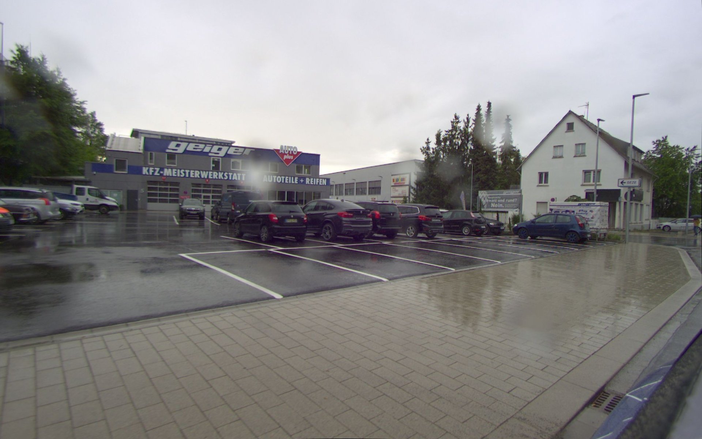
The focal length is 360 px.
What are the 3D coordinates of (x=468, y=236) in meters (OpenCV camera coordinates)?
(6.98, 1.17, 20.70)

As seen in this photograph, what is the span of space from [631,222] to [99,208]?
4927 cm

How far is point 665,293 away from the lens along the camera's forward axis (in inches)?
285

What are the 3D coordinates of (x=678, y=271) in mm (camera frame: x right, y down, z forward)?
(9422, 1533, 10285)

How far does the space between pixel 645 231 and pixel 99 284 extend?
143ft

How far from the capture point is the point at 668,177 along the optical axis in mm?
45821

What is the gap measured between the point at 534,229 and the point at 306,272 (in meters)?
16.6

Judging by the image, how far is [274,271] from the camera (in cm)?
738

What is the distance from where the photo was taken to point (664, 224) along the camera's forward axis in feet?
142

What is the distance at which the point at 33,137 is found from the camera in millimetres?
33747

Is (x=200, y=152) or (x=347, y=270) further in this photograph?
(x=200, y=152)

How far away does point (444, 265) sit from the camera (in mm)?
9229

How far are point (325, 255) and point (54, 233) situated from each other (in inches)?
593

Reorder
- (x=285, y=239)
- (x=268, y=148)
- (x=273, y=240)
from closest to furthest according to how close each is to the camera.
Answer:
(x=273, y=240) < (x=285, y=239) < (x=268, y=148)

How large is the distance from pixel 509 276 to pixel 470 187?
4240 cm

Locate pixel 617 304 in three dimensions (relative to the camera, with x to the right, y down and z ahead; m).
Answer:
(15.37, 4.86, 20.58)

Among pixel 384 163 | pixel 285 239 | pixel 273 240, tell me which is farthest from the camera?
pixel 384 163

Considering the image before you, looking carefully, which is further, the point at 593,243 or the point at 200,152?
the point at 200,152

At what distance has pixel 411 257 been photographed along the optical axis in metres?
10.2

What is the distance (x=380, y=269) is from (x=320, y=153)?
4647 cm

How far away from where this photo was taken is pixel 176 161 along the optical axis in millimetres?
45194

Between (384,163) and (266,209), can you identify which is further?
(384,163)

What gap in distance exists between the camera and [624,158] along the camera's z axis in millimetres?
34149
